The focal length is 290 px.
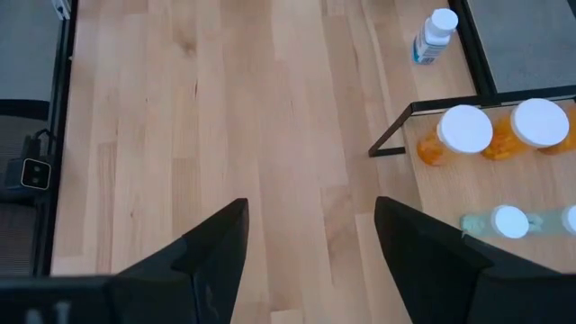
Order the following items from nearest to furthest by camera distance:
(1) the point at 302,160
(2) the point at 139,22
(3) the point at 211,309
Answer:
(3) the point at 211,309 < (1) the point at 302,160 < (2) the point at 139,22

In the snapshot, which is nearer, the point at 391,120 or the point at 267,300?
the point at 267,300

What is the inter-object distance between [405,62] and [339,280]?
15.06 inches

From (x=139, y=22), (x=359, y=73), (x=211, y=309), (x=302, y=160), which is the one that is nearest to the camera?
(x=211, y=309)

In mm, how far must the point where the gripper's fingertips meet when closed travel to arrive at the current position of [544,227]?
287

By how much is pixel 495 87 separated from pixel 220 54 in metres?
0.475

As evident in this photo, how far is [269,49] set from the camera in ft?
1.744

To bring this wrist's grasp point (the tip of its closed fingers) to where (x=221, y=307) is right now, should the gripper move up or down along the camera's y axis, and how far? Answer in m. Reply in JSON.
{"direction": "down", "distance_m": 0.018}

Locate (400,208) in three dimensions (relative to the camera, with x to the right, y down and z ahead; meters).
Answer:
(0.035, 0.015, 0.092)

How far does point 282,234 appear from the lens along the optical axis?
1.468ft

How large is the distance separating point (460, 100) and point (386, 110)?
19.4cm

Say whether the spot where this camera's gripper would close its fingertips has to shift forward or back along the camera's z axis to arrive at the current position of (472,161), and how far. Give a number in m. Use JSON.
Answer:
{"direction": "forward", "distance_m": 0.209}

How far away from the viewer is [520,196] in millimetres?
307

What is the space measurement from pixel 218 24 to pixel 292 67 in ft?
0.548

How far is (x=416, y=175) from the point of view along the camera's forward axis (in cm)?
31.6

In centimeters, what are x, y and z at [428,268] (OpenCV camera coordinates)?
(3.6, 2.7, 7.4)

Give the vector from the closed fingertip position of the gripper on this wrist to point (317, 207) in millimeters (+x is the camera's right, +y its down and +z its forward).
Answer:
(35, 52, 347)

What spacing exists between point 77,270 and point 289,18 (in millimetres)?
552

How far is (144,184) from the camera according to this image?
1.559 ft

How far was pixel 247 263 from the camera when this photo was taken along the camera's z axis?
1.439 feet

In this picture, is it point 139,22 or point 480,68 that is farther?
point 139,22

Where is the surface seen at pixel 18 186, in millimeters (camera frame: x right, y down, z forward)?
(-394, 36, 424)

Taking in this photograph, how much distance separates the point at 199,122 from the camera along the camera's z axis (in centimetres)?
49.9

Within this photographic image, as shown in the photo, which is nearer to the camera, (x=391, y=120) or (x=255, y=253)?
(x=255, y=253)

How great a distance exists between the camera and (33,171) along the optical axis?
443 millimetres

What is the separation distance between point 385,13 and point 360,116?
0.214 metres

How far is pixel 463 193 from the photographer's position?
0.309m
